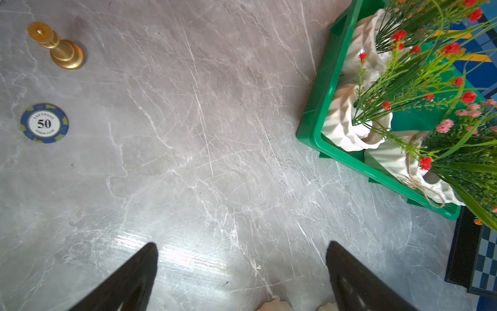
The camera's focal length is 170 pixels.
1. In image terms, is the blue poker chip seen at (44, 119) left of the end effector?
Yep.
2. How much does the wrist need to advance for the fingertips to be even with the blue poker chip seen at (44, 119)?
About 12.4 cm, forward only.
